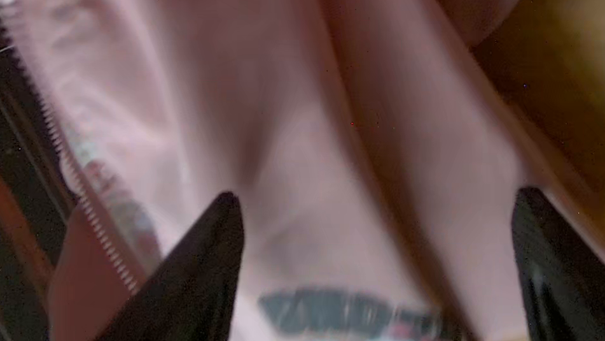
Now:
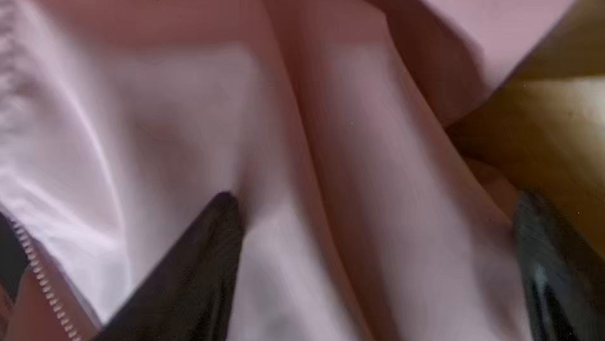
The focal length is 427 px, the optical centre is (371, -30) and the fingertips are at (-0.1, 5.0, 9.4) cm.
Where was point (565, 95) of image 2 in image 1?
[574, 13]
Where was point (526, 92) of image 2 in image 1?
[540, 8]
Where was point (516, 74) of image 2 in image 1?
out of view
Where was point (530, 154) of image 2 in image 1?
[543, 74]
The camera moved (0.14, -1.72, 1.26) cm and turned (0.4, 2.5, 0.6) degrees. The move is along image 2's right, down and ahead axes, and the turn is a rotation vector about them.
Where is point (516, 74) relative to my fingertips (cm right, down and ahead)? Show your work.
Match in image 1: out of view, so can't triangulate
Depth by eye ≈ 11.6 cm
Right of the camera ≈ 3.9 cm
Down from the camera ≈ 2.6 cm
Offset = (right, down, depth) − fingertips = (3.9, 2.6, 11.6) − (-0.1, 5.0, 9.4) = (4.0, -2.4, 2.2) cm
Between the fingers? no
